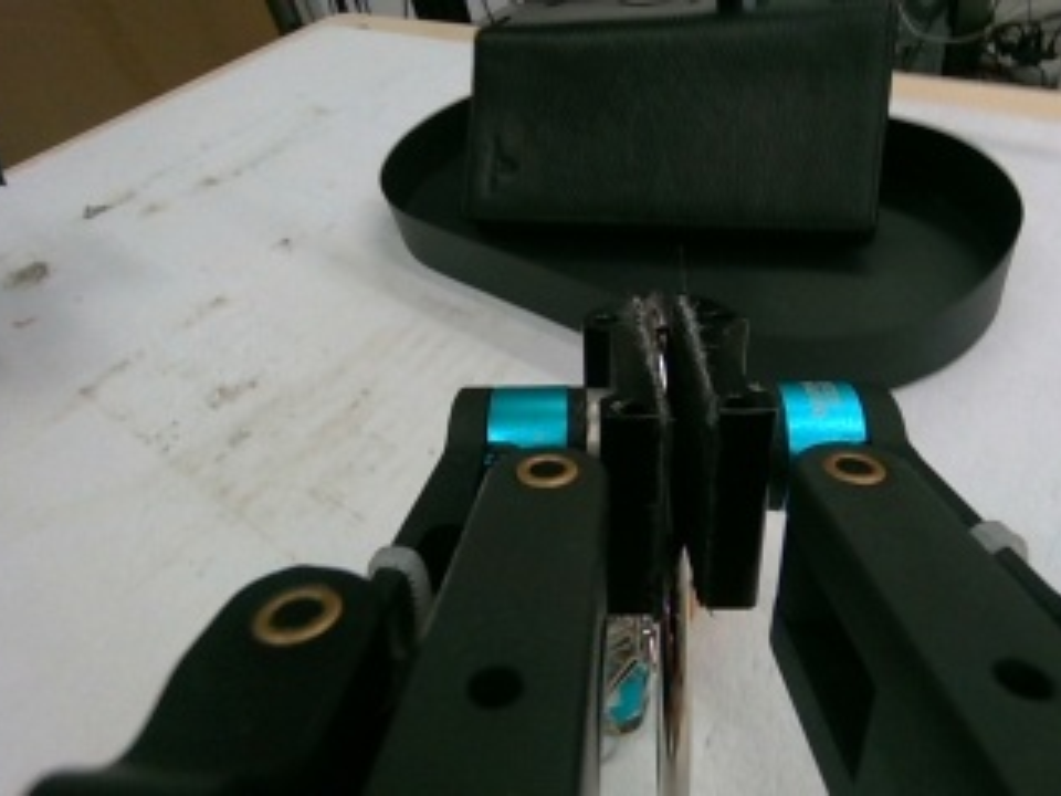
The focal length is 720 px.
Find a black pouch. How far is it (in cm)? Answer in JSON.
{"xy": [694, 121], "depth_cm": 30.2}
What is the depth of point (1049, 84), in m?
1.594
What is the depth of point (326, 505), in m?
0.247
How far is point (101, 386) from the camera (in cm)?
31.9
